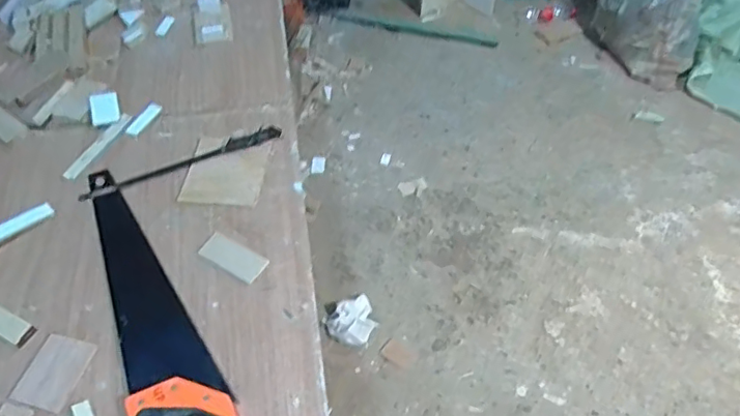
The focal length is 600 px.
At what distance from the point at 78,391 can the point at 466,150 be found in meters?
1.50

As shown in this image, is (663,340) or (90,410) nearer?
(90,410)

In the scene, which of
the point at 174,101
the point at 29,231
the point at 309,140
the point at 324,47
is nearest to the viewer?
the point at 29,231

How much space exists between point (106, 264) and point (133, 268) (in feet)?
0.12

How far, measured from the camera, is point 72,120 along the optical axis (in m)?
1.00

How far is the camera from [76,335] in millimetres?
768

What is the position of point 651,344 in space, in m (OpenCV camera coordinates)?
(0.737, 0.357, 1.569)

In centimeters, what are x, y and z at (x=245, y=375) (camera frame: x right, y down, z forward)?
(-15.2, 20.4, 72.8)

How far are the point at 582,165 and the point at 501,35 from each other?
0.73 meters

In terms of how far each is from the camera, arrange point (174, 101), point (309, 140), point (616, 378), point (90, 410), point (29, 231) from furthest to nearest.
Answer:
point (309, 140), point (616, 378), point (174, 101), point (29, 231), point (90, 410)

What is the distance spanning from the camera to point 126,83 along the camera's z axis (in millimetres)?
1063

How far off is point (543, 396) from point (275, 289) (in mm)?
950

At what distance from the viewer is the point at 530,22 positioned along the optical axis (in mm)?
2450

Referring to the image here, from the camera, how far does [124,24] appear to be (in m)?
1.16

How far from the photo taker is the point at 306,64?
7.434 feet

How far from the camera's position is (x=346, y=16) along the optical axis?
8.051ft

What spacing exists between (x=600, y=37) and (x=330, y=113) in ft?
3.59

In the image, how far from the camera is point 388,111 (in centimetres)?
215.2

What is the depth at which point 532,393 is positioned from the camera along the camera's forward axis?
1494 millimetres

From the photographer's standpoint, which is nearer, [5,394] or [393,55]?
[5,394]

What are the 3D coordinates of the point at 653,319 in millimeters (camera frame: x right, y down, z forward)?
(765, 301, 1617)

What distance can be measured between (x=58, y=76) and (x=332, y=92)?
1209 mm

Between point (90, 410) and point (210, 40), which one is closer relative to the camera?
point (90, 410)
